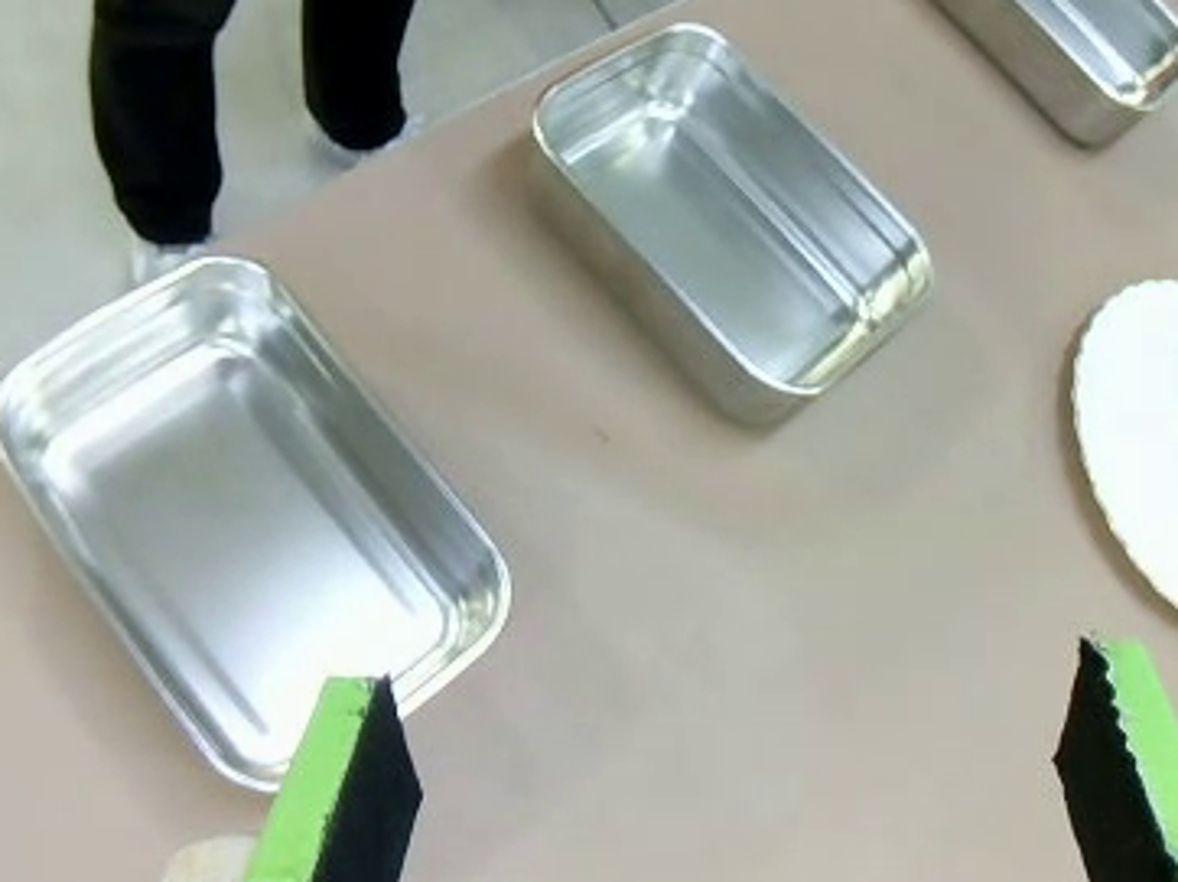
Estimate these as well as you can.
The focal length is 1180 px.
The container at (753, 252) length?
19.0 cm

